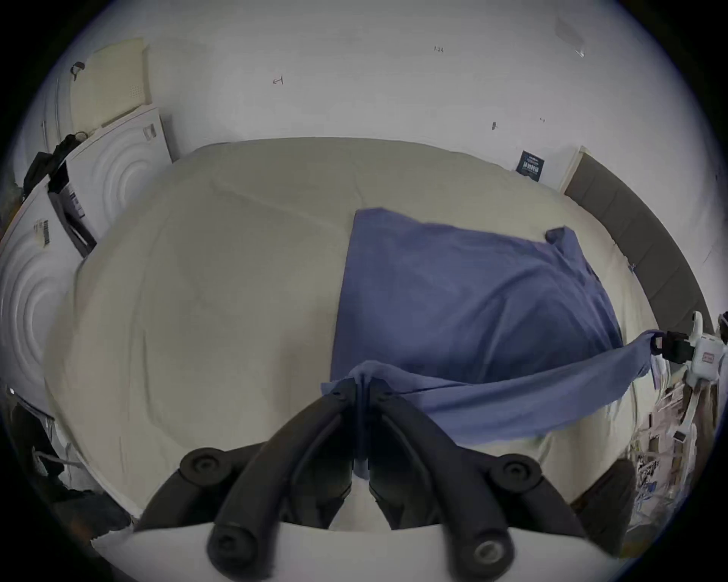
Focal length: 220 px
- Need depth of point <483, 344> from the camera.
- It's 22.6 centimetres away.
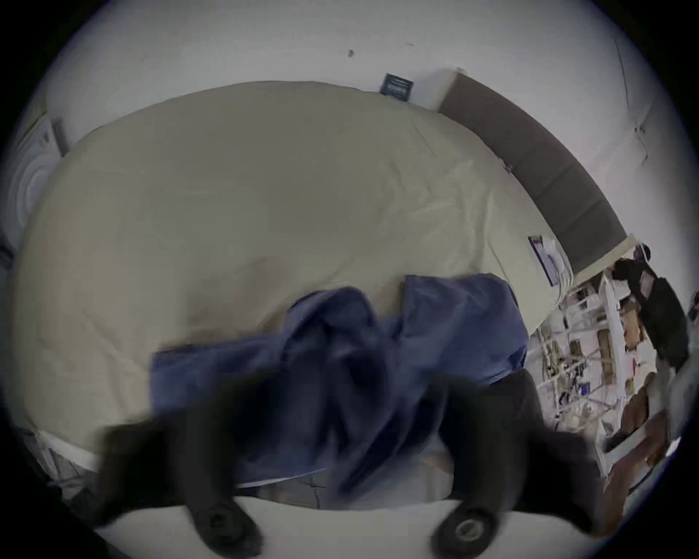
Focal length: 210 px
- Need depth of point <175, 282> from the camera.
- It's 15.7 centimetres away.
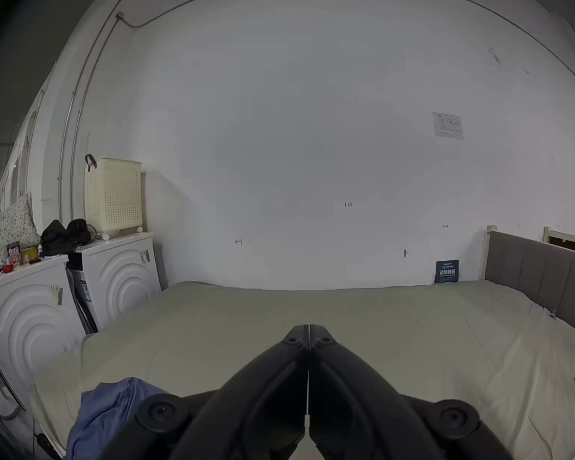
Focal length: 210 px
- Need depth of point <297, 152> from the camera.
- It's 112.6 centimetres away.
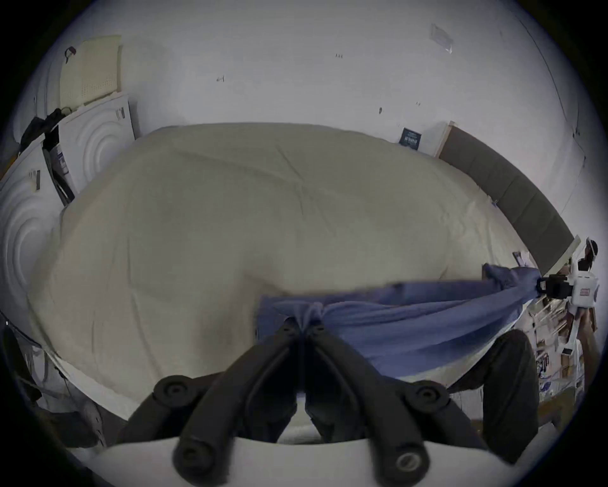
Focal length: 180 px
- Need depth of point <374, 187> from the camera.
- It's 41.4 centimetres away.
